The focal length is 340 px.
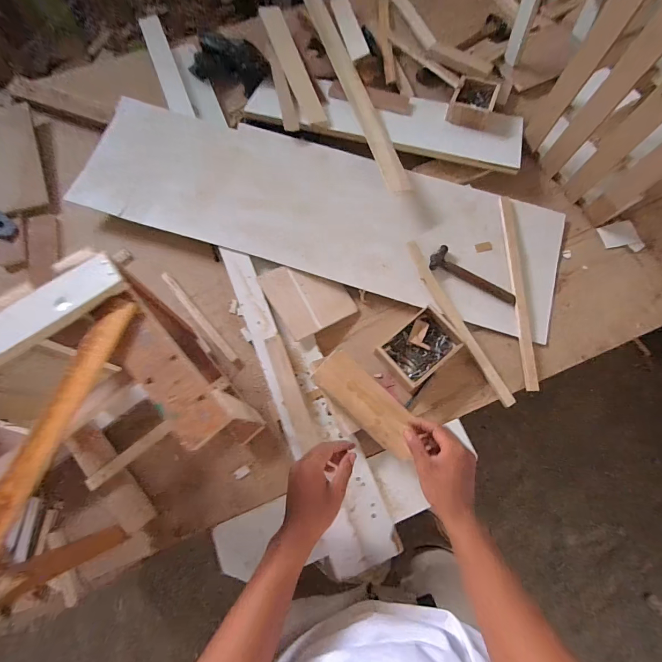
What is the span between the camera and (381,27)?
3.039 feet

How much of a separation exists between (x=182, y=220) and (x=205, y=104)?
0.309 metres

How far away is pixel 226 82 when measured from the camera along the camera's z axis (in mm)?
848

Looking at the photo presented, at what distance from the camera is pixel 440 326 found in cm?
66.6

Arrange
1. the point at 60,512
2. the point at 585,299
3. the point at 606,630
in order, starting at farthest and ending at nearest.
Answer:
the point at 606,630 > the point at 585,299 > the point at 60,512

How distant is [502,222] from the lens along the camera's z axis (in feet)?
2.429

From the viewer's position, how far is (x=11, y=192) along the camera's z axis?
2.472 feet

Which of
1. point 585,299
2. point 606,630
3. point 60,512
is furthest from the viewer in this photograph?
point 606,630

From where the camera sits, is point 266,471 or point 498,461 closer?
point 266,471

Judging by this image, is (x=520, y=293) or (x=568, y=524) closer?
(x=520, y=293)

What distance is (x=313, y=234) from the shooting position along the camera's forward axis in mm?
750

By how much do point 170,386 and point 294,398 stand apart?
0.963 feet

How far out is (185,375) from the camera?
14.36 inches

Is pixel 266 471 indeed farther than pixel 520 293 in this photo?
No

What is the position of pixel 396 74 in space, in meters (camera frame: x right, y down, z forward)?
(0.168, -0.662, 0.866)

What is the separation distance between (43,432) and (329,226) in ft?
1.982

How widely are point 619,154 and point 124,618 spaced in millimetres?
2012

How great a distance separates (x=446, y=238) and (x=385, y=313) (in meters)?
0.221

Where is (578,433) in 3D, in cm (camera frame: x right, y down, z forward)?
(100.0, 41.6, 135.8)

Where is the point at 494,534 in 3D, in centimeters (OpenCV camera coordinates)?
(63.6, 79.0, 130.7)

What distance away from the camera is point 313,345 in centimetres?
67.0

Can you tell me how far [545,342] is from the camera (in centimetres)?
68.3

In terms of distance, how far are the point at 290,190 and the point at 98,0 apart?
198.3cm
